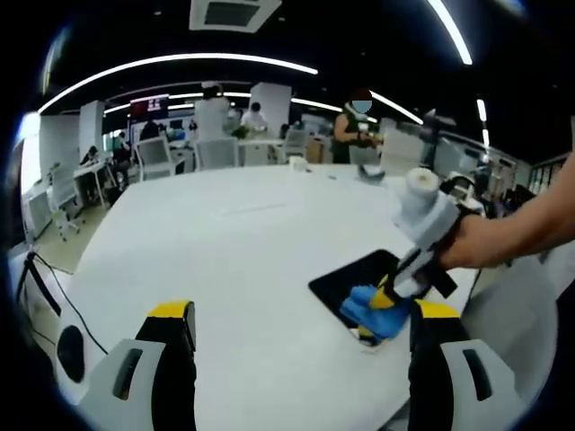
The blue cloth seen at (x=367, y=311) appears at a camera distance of 25 cm.
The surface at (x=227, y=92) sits 462 cm from the camera.
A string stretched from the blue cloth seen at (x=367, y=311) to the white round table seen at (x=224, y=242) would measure 32 cm.
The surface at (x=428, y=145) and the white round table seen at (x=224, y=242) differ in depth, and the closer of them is the white round table seen at (x=224, y=242).
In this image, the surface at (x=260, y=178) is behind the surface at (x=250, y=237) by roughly 48 cm.
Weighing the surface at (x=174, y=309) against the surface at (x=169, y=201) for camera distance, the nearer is the surface at (x=174, y=309).
